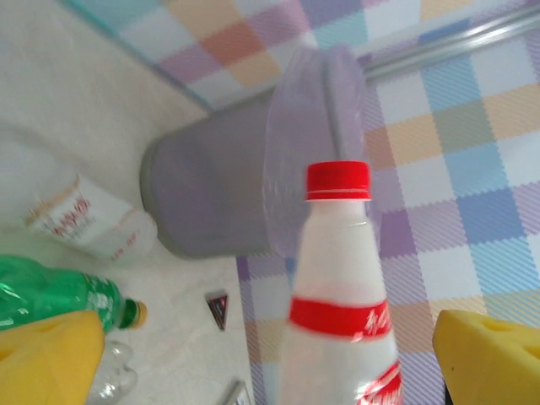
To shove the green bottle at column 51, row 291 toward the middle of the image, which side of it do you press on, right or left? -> left
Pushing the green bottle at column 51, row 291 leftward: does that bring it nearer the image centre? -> no
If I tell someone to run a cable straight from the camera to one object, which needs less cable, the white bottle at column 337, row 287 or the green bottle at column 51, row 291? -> the white bottle
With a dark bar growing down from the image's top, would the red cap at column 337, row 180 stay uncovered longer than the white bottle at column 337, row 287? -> no
